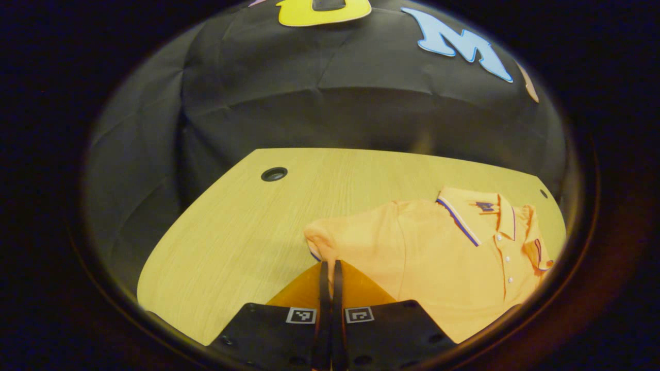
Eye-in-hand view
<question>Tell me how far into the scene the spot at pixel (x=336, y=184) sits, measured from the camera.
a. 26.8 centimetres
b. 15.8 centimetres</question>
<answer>a. 26.8 centimetres</answer>
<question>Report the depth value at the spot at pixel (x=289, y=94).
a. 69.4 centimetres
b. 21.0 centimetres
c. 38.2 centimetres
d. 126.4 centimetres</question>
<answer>c. 38.2 centimetres</answer>
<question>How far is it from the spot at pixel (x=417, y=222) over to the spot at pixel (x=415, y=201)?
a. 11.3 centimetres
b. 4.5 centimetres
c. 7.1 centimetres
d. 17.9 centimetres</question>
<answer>b. 4.5 centimetres</answer>
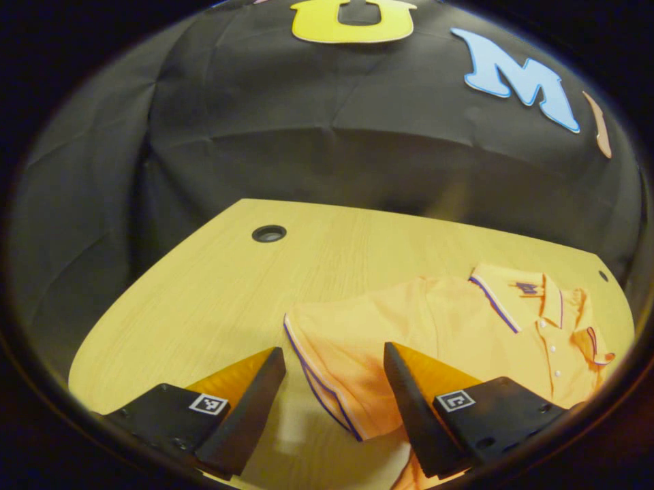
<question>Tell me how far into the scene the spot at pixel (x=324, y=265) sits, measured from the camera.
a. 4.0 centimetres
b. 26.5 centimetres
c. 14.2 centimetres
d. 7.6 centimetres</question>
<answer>b. 26.5 centimetres</answer>
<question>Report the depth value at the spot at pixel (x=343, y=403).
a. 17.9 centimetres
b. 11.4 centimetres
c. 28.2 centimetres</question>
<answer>b. 11.4 centimetres</answer>
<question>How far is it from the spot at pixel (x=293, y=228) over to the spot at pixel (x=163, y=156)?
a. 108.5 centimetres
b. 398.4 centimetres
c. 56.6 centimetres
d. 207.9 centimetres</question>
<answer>c. 56.6 centimetres</answer>
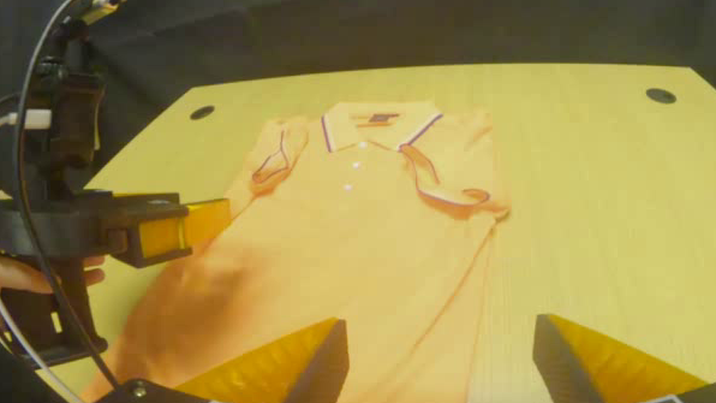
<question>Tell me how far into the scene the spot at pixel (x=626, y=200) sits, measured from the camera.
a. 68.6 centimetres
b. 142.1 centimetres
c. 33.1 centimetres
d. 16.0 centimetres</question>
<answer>c. 33.1 centimetres</answer>
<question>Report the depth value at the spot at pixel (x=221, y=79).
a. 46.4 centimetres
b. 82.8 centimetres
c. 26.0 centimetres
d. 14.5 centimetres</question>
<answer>b. 82.8 centimetres</answer>
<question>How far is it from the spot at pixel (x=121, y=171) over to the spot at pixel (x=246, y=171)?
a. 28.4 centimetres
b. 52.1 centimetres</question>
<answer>a. 28.4 centimetres</answer>
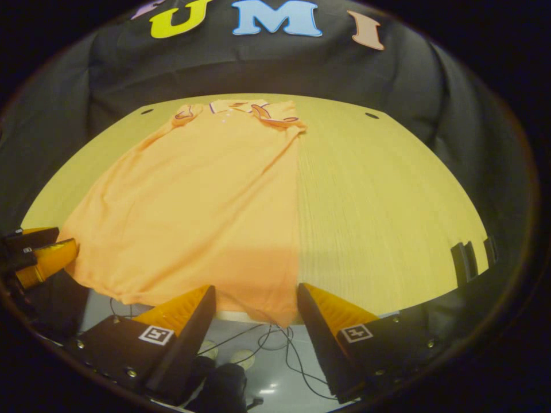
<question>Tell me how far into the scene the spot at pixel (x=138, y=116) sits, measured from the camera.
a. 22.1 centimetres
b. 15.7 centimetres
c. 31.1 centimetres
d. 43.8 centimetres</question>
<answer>d. 43.8 centimetres</answer>
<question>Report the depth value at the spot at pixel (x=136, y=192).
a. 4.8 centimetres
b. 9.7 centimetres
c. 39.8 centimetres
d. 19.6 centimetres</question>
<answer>d. 19.6 centimetres</answer>
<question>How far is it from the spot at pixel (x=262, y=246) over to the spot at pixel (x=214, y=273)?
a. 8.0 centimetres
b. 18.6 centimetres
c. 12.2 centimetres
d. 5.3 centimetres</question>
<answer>d. 5.3 centimetres</answer>
